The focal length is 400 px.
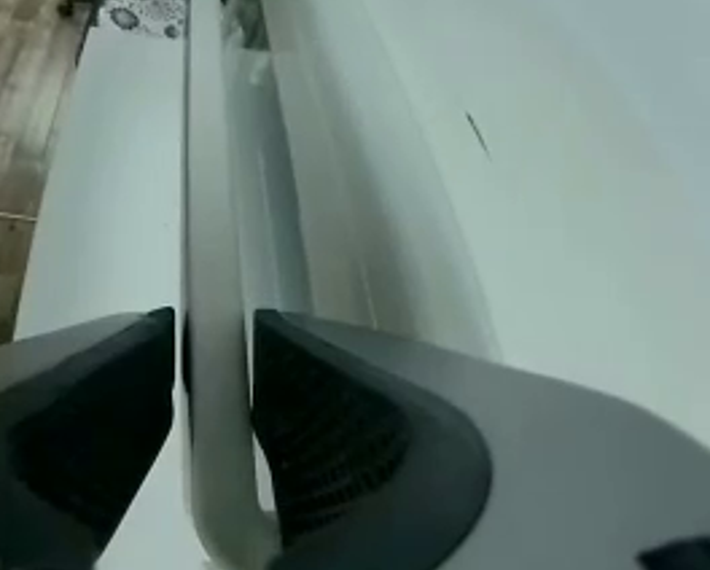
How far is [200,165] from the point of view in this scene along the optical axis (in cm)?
12.0

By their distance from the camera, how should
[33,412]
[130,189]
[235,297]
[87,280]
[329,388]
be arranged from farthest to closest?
[130,189]
[87,280]
[235,297]
[329,388]
[33,412]

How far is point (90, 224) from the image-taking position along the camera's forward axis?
0.304 meters

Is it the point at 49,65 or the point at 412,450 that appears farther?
the point at 49,65

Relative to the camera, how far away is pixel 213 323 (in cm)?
11.9

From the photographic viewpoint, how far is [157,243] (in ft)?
1.092

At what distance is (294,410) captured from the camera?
0.106 metres

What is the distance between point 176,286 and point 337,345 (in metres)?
0.274

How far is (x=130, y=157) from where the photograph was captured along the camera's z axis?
1.107 feet

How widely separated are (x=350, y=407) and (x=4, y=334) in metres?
1.106

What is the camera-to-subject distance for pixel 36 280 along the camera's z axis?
270mm

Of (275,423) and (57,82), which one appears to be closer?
(275,423)

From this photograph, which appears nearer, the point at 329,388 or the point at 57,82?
the point at 329,388

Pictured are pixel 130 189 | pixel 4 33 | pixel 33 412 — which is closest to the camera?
pixel 33 412

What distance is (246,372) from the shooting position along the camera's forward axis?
121mm

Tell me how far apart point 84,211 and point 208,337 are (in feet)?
0.899

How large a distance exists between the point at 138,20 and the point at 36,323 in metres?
0.893

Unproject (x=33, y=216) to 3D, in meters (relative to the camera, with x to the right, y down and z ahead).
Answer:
(-0.862, -0.124, 0.890)

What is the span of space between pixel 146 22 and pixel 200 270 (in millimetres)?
1014

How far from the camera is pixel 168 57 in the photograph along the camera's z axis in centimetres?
39.0

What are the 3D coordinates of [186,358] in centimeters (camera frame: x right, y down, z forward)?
(-4.7, 2.4, 11.7)

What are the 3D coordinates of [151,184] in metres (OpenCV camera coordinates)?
(-0.187, -0.086, 0.343)

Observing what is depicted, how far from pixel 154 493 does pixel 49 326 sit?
14.8cm
